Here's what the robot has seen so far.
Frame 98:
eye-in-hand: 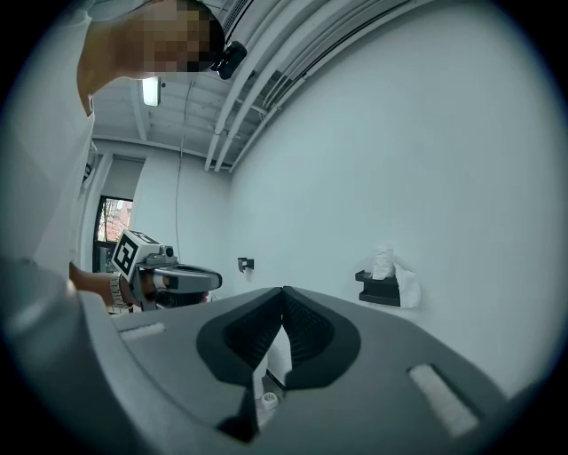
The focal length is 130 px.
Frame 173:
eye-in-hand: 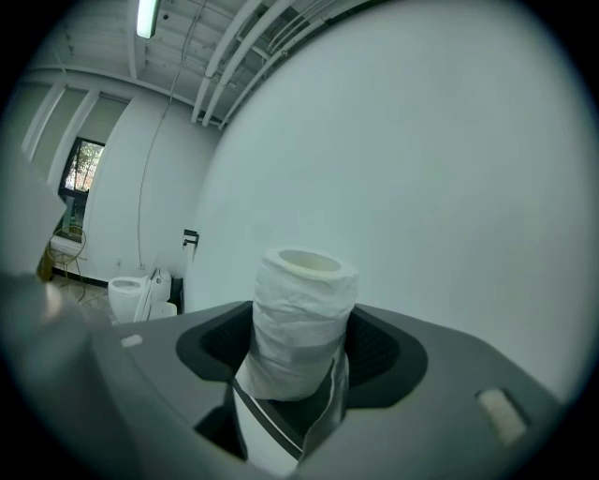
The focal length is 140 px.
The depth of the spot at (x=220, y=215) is 0.545 m.
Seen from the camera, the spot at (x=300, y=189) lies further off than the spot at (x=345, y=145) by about 0.046 m.
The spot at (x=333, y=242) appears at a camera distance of 0.157 m.
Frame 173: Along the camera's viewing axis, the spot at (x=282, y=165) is 0.270 m out.
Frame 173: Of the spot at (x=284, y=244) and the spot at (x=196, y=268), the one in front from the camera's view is the spot at (x=284, y=244).
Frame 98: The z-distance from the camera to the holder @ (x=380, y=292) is 0.358 m.
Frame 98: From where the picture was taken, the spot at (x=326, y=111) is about 0.681 m away.
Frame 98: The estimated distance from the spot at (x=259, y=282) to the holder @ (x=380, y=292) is 0.966 m.
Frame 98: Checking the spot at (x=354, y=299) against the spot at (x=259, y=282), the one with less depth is the spot at (x=354, y=299).
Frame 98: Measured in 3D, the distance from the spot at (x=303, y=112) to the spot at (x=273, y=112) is 0.446 m.
